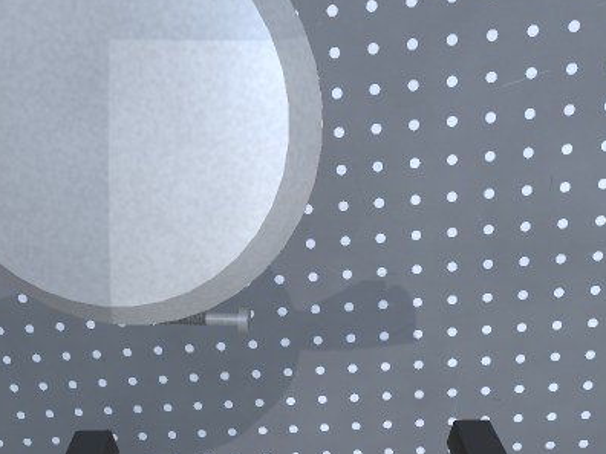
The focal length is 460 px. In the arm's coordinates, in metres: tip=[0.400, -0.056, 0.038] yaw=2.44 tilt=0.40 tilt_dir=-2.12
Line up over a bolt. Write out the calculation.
Bolt: pixel (219, 320)
Spot straight below the gripper: (291, 336)
Offset right in the picture ≈ -0.030 m
Offset up in the picture ≈ 0.011 m
Picture right, in the arm's axes = (cos(yaw), sin(yaw)) = (cos(2.44), sin(2.44)) = (-0.764, 0.645)
Picture up, in the arm's axes = (-sin(yaw), cos(yaw)) = (-0.645, -0.764)
Move = offset right × picture right + offset up × picture up = -0.030 × (-0.764, 0.645) + 0.011 × (-0.645, -0.764) = (0.016, -0.028) m
Goal = tip + move = (0.400, -0.056) + (0.016, -0.028) = (0.416, -0.084) m
Distance to move = √(0.016² + (-0.028)²) = 0.032 m
Lined up before moving (within 0.02 m)? 0.032 ≥ 0.02, so no
